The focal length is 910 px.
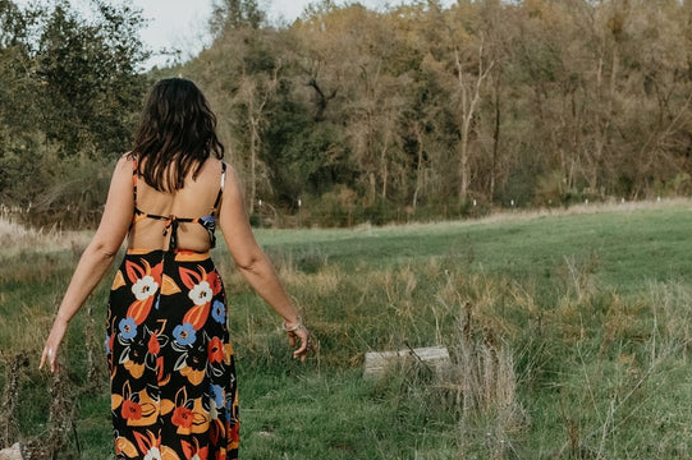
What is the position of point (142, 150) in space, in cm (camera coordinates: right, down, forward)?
(-99, -39, 436)

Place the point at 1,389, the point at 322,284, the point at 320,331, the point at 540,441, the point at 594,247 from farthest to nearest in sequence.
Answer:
the point at 594,247 > the point at 322,284 > the point at 320,331 > the point at 1,389 > the point at 540,441

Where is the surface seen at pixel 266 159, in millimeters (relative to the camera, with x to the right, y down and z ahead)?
(-4222, -3746, 47874)

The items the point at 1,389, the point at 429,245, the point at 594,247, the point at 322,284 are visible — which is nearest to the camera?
the point at 1,389

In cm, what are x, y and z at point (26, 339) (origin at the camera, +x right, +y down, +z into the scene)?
(-343, 118, 935)

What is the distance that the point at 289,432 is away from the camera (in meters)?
7.08

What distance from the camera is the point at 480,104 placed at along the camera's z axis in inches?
1964

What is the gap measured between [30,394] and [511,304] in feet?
18.0

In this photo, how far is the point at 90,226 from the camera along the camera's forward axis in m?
33.6

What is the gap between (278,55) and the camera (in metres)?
47.7

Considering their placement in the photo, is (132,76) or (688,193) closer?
(132,76)

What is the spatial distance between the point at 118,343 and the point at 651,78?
165 ft

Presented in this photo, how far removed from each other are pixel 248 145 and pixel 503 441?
136 feet

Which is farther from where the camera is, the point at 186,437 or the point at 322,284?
the point at 322,284

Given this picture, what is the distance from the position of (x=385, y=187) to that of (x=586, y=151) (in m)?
10.6

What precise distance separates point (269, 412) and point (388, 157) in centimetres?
4214

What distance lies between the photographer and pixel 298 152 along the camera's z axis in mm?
48516

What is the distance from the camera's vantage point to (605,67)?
5065 centimetres

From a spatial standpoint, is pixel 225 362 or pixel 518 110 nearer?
pixel 225 362

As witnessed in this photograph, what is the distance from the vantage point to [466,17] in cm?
5181

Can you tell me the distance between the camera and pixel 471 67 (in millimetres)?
50290

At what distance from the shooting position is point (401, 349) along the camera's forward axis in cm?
884

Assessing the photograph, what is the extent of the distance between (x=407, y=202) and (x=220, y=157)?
145 feet
